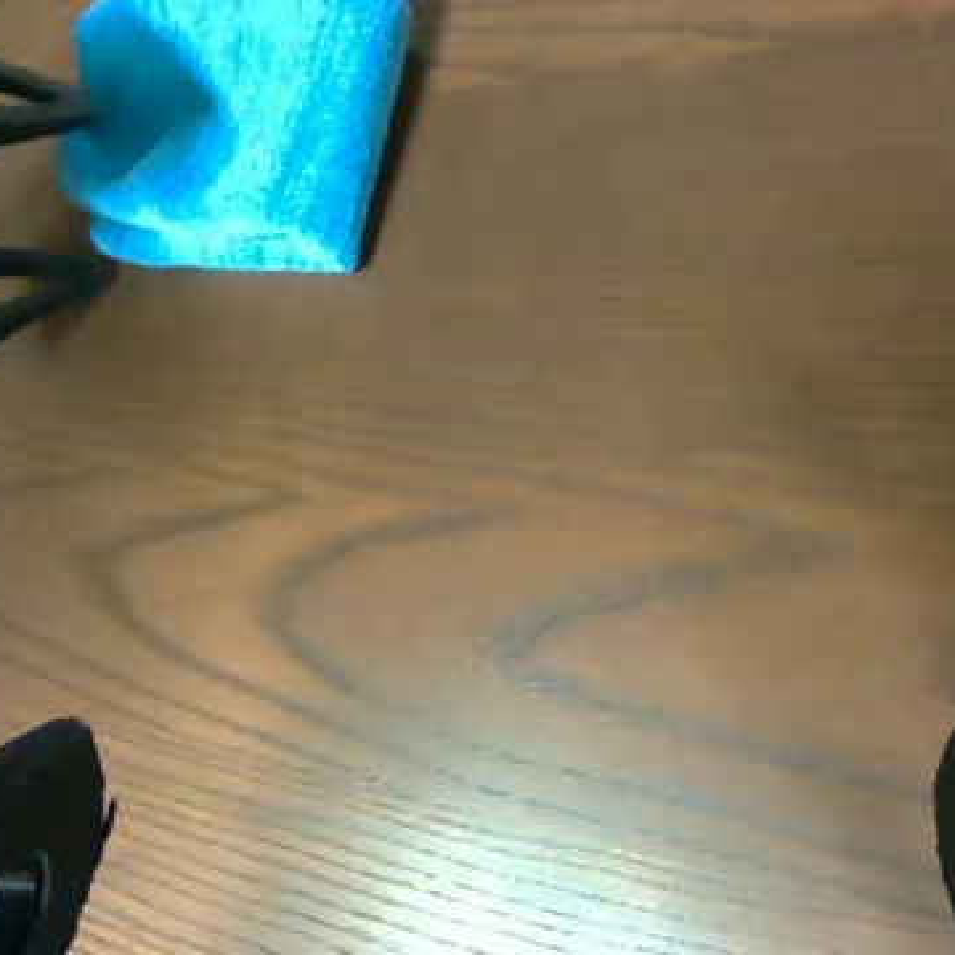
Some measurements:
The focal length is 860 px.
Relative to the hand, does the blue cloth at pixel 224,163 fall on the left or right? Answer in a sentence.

To bring the tool in line with the blue cloth at pixel 224,163, nudge it left.

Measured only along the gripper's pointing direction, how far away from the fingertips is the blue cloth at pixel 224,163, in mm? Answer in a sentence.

The gripper's remaining advance to be level with the blue cloth at pixel 224,163 is 304 mm.

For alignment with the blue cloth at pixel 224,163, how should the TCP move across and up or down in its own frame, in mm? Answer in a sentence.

To center the blue cloth at pixel 224,163 on the tool axis, the gripper moves 119 mm left and 41 mm up.

